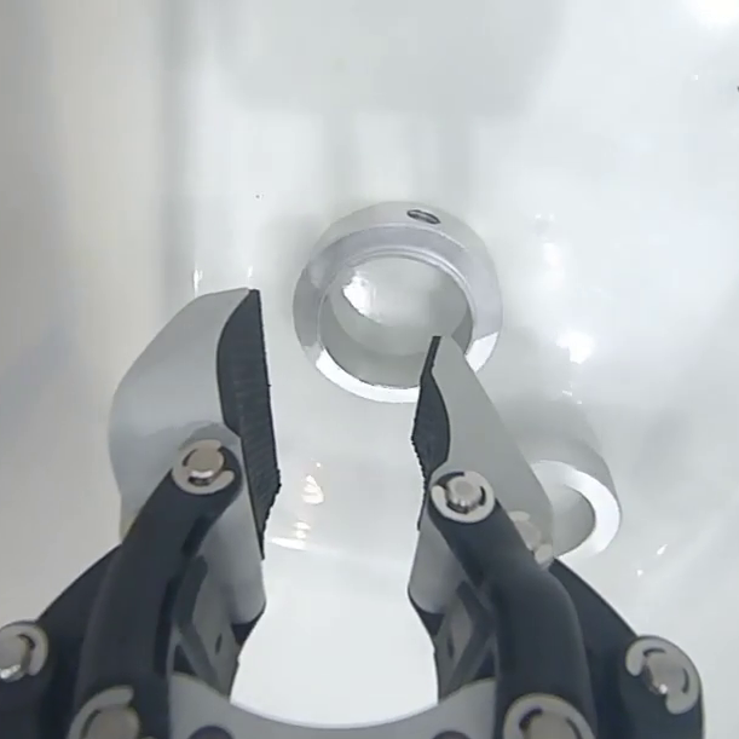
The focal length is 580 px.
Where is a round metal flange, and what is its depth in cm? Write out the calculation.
Position in the image: (335, 307)
Edges: (303, 345), (488, 256)
Span in the image = √((488 - 303)² + (345 - 256)²) = 205 px
True span ≈ 4.9 cm
Depth = focal length · true span / span in the image = 580 · 4.9 / 205 = 13.9 cm
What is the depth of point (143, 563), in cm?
7.8
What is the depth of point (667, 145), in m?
0.121
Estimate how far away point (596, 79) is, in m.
0.116
